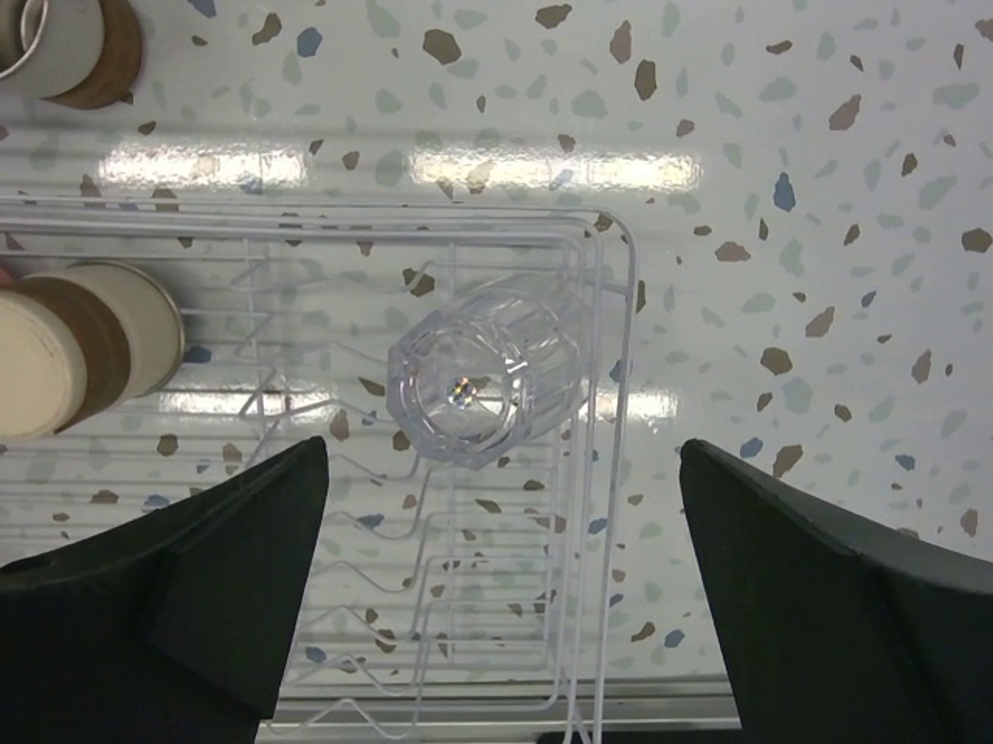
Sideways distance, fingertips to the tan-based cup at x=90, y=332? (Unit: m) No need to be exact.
Left 0.18 m
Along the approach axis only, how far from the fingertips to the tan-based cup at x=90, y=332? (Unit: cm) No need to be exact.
10 cm
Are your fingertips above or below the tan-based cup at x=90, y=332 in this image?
Below
